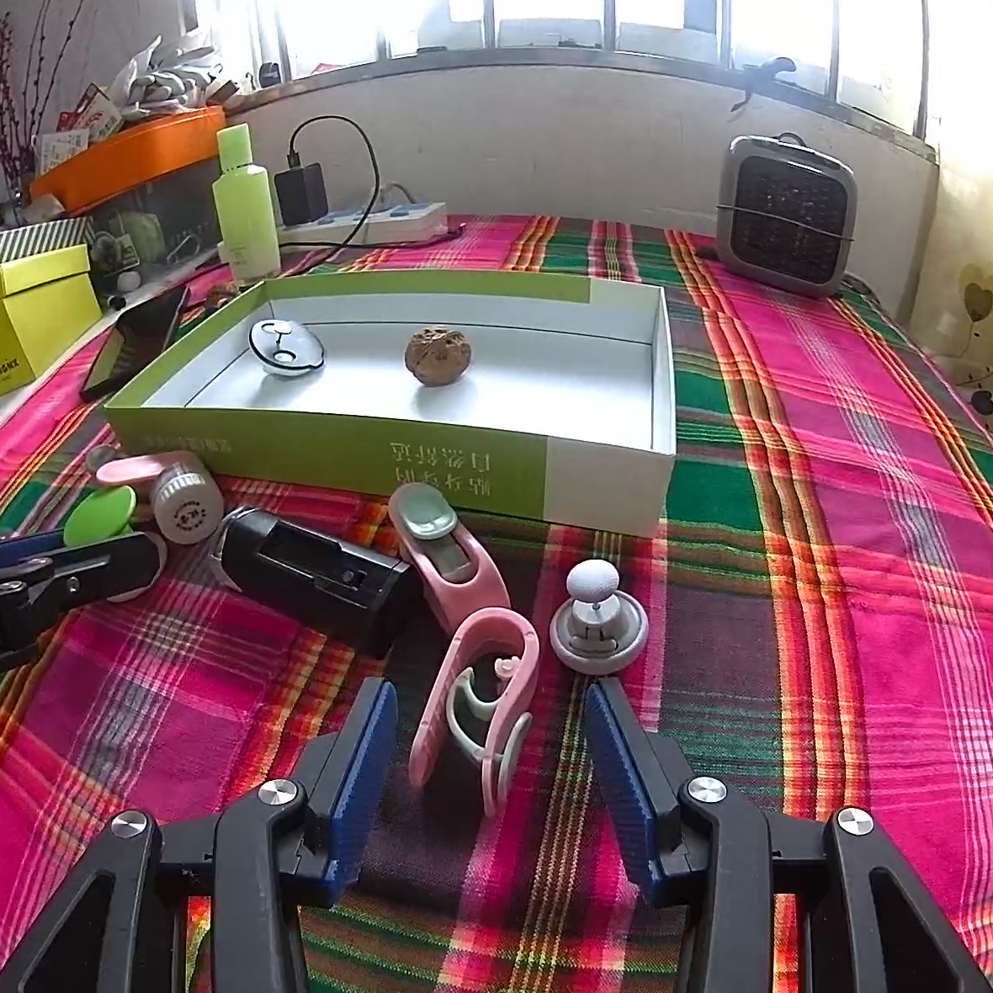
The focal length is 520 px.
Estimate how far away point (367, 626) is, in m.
0.133
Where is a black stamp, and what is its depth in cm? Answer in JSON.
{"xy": [314, 575], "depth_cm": 13.8}
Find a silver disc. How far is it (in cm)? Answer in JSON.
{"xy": [284, 347], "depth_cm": 23.7}
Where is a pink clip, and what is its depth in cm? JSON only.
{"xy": [482, 705], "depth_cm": 11.9}
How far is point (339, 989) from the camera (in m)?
0.084
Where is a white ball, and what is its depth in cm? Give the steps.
Pixel: (592, 581)
Opposite edges: (567, 581), (618, 581)
Size in the image = 618 - 567 = 51 px
Actual size ≈ 1.2 cm
Depth = focal length * actual size / size in the image = 520 * 1.2 / 51 = 12.2 cm
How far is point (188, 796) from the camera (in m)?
0.115
